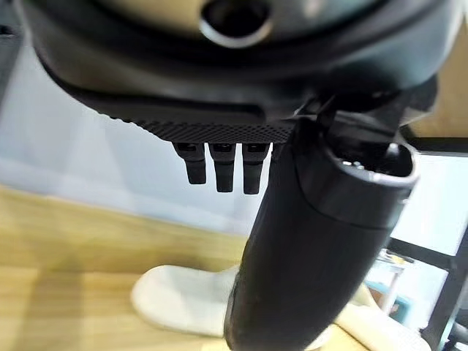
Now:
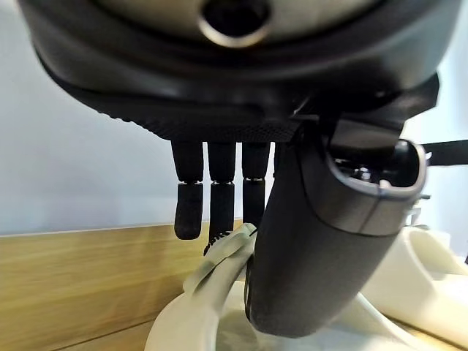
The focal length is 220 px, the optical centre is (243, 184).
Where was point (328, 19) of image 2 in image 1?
on the gripper
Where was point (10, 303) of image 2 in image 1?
[177, 235]
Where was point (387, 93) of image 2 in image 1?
on the gripper
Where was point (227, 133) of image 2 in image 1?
on the gripper
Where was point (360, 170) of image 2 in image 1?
on the gripper
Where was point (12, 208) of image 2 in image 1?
[175, 194]
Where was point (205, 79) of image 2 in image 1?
on the gripper
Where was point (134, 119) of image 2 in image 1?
on the gripper
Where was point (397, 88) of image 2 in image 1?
on the gripper
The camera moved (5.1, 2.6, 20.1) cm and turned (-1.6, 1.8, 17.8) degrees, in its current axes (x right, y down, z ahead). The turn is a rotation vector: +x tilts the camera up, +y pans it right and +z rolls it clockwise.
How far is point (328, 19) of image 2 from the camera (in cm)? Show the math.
In image 1: it moves with the camera, so can't triangulate
Depth by eye ≈ 4.2 cm
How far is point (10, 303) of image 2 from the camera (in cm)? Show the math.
In image 1: (177, 235)
Lens distortion: too large to triangulate
Depth by eye ≈ 12.1 cm
